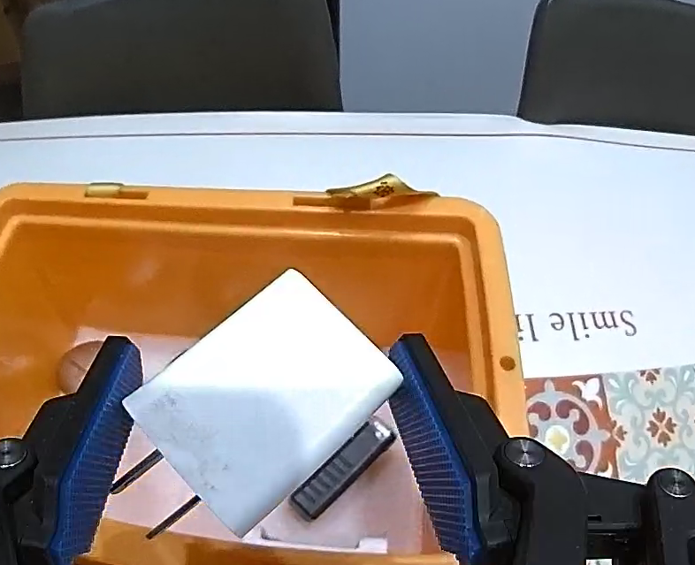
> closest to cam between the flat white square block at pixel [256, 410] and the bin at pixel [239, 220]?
The flat white square block is closer.
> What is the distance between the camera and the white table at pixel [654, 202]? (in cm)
49.6 centimetres.
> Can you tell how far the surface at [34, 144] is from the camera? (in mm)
It's 520 millimetres away.
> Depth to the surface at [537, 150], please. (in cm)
53.1 centimetres or so.
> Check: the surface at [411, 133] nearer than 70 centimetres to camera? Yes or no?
yes
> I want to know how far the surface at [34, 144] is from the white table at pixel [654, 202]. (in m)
About 0.670 metres apart.
